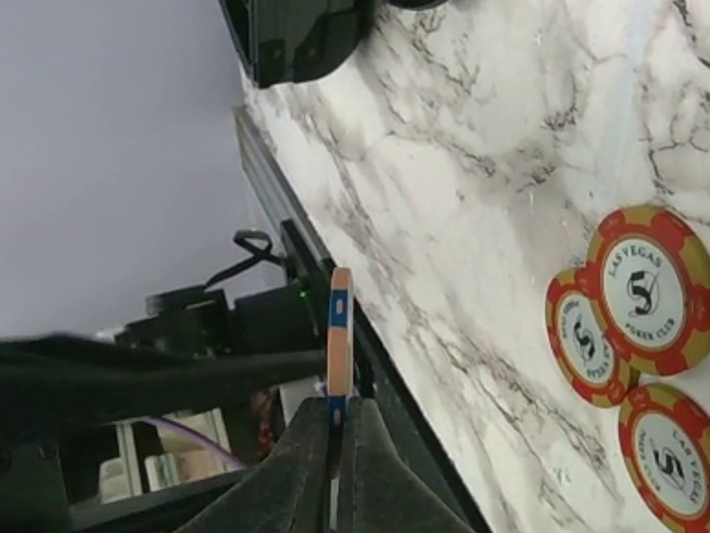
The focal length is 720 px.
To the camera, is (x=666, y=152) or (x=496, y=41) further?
(x=496, y=41)

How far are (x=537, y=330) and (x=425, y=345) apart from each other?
0.118 m

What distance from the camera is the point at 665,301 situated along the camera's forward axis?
15.8cm

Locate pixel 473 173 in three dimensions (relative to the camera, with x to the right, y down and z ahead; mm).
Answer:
(40, -31, 247)

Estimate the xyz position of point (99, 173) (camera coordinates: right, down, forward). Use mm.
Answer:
(-259, -94, 742)

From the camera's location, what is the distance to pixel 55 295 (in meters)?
0.800

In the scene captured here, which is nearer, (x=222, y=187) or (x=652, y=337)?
(x=652, y=337)

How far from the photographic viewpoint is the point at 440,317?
1.034 feet

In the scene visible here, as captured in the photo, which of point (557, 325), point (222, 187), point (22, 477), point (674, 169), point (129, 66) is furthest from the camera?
point (222, 187)

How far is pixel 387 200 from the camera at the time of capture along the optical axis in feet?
1.139

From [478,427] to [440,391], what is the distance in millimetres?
40

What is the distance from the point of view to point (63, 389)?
14.0 centimetres

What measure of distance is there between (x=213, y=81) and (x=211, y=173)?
0.334ft

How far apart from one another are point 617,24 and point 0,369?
0.146 metres

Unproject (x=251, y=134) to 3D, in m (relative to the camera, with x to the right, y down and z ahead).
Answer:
(-0.097, -0.124, 0.692)

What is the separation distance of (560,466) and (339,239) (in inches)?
9.96

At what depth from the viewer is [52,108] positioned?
690mm

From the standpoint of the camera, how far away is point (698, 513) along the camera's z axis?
166 mm

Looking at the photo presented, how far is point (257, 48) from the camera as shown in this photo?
0.291 m

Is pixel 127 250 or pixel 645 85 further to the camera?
pixel 127 250

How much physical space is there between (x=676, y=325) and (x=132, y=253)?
0.725 metres

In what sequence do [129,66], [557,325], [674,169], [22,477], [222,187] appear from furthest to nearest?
[222,187], [129,66], [557,325], [22,477], [674,169]

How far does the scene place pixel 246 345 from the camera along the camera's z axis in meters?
0.511
